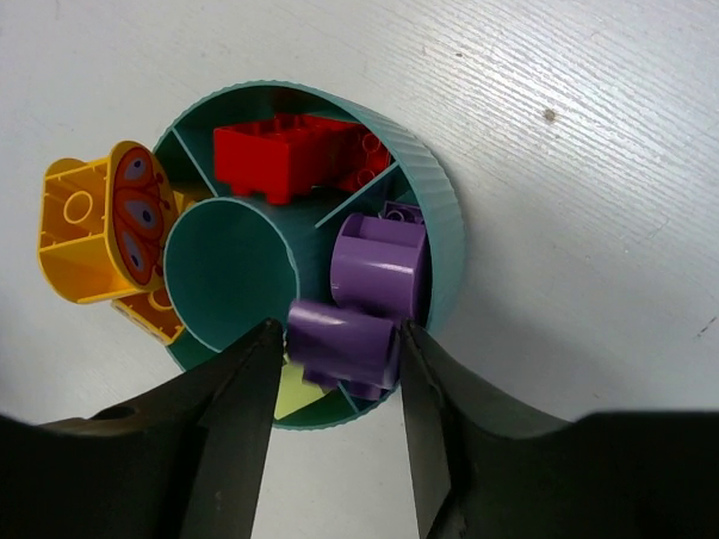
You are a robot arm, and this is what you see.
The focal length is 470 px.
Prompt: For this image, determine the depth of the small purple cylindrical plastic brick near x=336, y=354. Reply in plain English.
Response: Roughly 15.7 cm from the viewpoint.

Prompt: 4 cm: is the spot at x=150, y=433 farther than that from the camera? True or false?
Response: True

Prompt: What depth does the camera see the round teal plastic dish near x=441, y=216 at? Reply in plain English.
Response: Around 18.4 cm.

